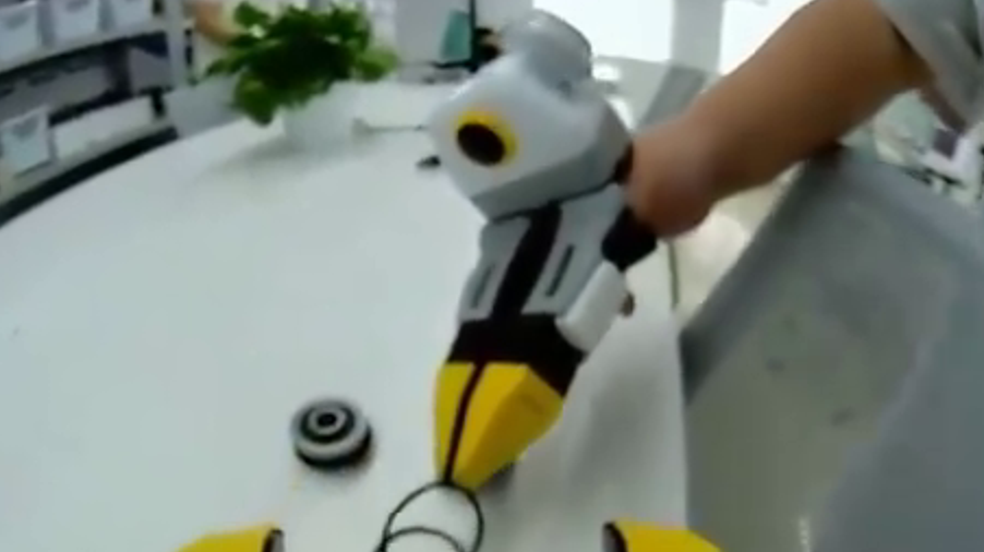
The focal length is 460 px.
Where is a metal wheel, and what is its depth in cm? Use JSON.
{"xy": [332, 428], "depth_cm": 22.8}
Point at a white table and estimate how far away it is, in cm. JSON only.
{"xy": [53, 350], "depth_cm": 31.3}
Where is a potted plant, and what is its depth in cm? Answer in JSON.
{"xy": [300, 51], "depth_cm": 68.3}
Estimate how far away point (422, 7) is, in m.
4.180
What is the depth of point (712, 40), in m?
3.621
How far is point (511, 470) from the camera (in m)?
0.229
